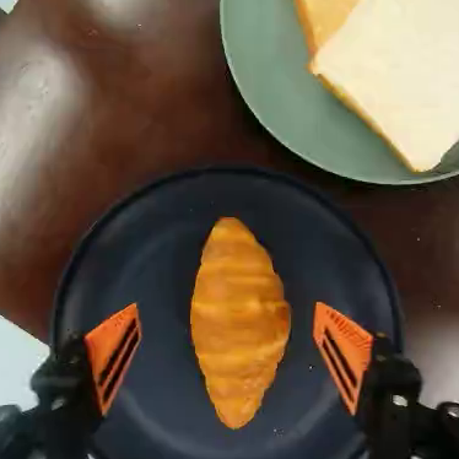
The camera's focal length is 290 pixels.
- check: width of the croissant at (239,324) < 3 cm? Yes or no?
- no
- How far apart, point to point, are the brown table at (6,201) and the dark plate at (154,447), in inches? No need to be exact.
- Around 9 in.
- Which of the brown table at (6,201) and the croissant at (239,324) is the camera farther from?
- The brown table is more distant.
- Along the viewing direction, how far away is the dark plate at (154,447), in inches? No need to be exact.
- Close to 9 in.
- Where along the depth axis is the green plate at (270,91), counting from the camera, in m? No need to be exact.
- It's 0.22 m away.
